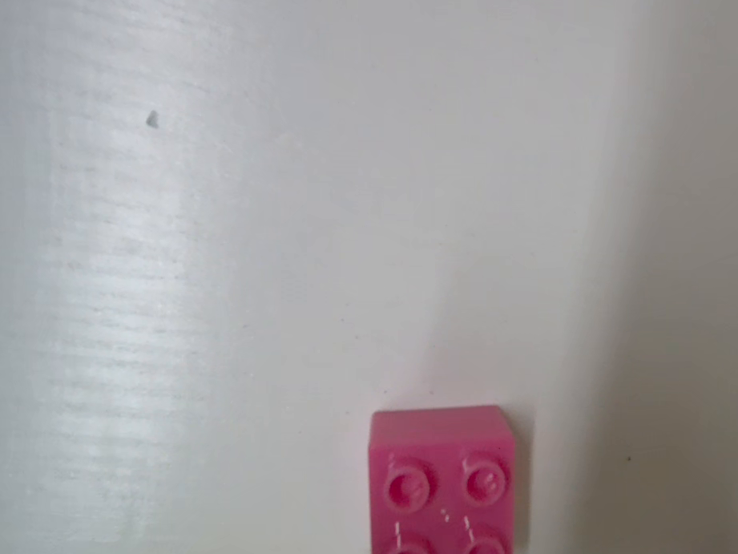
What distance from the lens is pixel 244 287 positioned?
126 mm

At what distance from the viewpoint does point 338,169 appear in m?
0.124

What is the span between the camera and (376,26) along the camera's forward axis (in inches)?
4.74

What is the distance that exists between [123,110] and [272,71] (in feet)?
0.101

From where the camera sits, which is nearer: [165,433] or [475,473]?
[475,473]

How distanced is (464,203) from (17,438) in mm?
109

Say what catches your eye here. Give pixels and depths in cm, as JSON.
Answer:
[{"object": "pink brick", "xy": [441, 497], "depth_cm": 10.8}]

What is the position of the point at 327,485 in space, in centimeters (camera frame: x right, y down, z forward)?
(-0.9, 4.7, 13.1)

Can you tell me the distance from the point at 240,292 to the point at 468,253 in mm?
52

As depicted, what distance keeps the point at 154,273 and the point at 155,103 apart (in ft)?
0.107

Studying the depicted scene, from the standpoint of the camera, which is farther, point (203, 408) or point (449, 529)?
point (203, 408)

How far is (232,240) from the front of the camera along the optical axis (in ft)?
0.412

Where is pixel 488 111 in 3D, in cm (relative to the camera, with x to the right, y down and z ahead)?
(2.8, -3.5, 12.2)

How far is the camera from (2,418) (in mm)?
130

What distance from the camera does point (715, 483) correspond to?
0.131 meters

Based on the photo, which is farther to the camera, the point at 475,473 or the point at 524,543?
the point at 524,543

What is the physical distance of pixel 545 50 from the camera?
4.73 inches

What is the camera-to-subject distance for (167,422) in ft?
0.426
